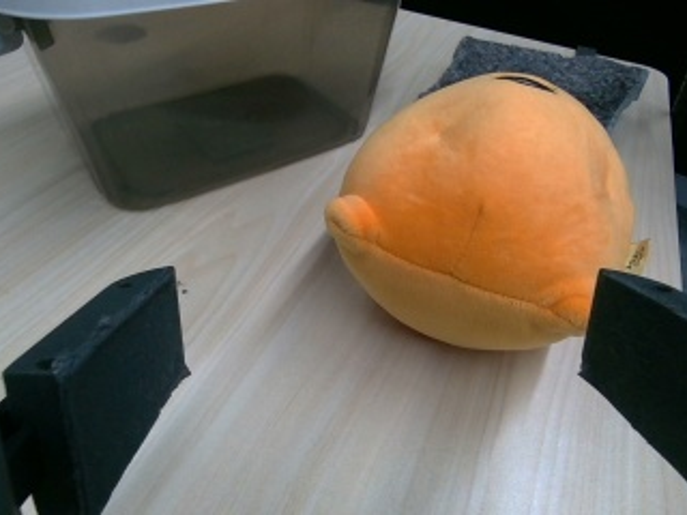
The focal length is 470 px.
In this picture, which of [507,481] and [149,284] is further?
[507,481]

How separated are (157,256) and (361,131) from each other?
6.90 inches

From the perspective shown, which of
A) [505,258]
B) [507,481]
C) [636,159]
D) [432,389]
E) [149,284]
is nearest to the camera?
[149,284]

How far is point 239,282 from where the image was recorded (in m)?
0.249

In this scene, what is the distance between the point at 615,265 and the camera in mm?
177

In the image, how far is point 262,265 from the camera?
0.848ft

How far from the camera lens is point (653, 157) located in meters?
0.364

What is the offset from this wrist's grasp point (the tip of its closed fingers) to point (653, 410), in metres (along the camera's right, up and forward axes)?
(0.045, -0.019, -0.033)

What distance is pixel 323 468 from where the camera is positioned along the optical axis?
0.606 feet

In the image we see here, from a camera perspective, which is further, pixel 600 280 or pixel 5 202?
pixel 5 202

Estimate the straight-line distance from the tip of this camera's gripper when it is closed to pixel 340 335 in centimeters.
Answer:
12.0

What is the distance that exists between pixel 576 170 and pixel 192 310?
0.183 m

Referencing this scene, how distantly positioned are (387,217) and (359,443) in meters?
0.094

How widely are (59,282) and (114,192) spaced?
61 millimetres

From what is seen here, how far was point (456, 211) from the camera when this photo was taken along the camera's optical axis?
16.8cm

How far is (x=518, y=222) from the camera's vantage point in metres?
0.163

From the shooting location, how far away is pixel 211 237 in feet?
0.889

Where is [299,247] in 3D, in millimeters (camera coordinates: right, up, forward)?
(-26, 6, 270)

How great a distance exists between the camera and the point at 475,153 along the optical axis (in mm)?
172

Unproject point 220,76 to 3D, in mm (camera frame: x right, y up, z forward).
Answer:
(-68, 100, 257)

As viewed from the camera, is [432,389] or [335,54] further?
[335,54]

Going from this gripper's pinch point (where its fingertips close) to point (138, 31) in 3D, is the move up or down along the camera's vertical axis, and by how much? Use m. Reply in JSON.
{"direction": "up", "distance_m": 0.115}

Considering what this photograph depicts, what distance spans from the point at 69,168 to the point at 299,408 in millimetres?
231

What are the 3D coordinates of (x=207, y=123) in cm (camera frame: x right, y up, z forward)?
(-7.9, 7.8, 27.1)

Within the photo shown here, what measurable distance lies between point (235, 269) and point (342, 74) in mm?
147

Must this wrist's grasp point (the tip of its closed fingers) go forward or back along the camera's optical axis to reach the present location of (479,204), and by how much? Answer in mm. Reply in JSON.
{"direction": "forward", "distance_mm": 52}

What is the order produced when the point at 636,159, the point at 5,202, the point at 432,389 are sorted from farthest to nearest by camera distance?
1. the point at 636,159
2. the point at 5,202
3. the point at 432,389
